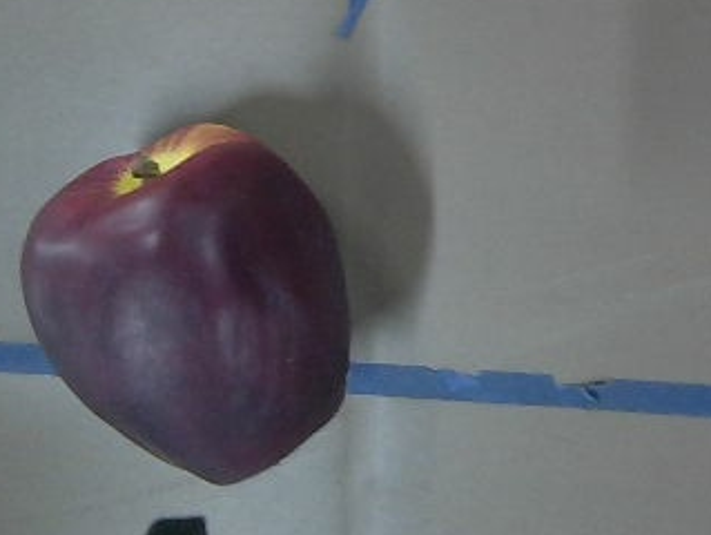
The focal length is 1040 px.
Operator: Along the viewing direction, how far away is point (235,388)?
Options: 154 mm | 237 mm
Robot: 237 mm
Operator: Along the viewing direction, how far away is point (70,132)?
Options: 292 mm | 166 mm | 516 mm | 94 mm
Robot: 292 mm
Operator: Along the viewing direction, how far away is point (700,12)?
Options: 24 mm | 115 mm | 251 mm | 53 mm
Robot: 251 mm
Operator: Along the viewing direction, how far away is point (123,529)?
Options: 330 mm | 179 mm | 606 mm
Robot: 330 mm
